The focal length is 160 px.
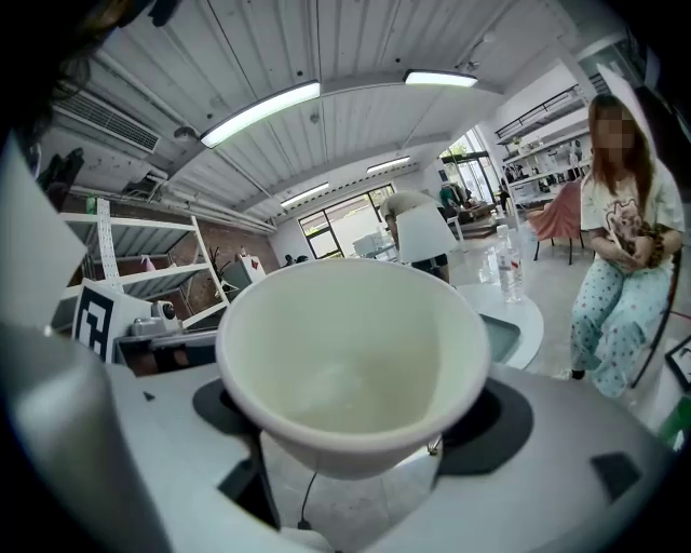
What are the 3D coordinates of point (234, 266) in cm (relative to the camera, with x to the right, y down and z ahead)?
(-168.0, -12.6, 210.0)

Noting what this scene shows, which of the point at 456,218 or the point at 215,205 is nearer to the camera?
the point at 215,205

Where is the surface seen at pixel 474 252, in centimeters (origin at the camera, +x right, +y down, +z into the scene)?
(248.6, -45.1, 278.1)

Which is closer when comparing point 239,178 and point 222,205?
point 239,178

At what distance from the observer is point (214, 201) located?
2406 millimetres

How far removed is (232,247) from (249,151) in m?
1.865

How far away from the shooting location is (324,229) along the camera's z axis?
15.346 ft

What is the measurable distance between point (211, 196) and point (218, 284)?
2.062m

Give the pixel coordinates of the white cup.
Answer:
(351, 368)

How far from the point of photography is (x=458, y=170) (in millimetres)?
4415

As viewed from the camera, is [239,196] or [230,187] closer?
[230,187]

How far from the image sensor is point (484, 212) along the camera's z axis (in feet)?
13.379

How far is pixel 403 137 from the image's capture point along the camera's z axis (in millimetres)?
2978

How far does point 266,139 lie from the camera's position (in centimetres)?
175.2

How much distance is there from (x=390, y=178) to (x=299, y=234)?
3263mm

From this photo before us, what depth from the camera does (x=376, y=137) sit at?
2.725 metres

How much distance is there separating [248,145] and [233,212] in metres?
1.324

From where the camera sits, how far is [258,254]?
386.5 centimetres
